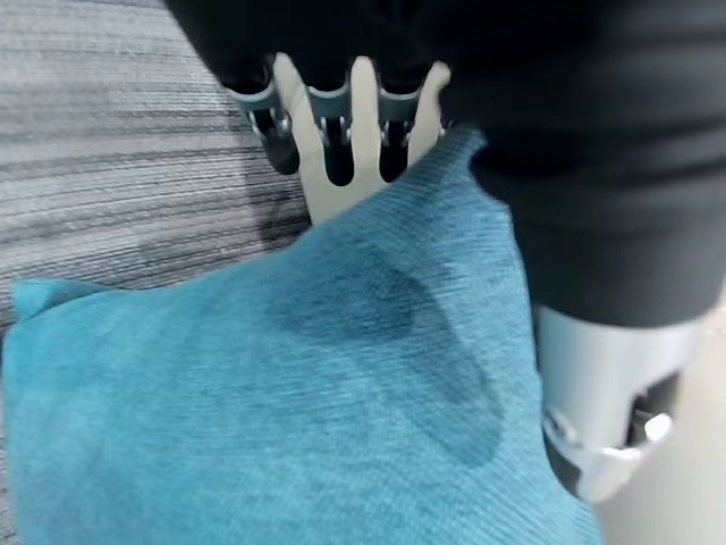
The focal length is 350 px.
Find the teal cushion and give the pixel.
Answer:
(260, 397)

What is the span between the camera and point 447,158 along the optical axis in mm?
107

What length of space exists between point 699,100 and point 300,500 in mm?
115

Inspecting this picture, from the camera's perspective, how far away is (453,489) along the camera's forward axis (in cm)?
9.1

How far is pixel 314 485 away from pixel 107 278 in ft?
1.184

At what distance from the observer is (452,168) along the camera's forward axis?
105 mm

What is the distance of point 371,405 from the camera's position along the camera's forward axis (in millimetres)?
98

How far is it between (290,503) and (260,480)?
0.012 metres

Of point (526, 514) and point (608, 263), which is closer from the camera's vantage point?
point (608, 263)

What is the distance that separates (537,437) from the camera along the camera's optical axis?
0.309ft

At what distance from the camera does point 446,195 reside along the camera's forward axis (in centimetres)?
10.3

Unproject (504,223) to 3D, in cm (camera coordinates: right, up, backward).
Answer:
(3.8, 2.0, -10.1)

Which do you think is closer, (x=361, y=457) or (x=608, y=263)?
(x=608, y=263)

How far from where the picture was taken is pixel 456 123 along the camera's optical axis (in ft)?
0.207

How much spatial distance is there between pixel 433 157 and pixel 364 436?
0.085 m

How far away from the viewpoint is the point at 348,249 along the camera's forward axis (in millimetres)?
113

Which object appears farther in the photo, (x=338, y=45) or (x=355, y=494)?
(x=355, y=494)

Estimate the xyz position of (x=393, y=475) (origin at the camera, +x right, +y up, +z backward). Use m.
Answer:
(0.006, -0.048, -0.094)
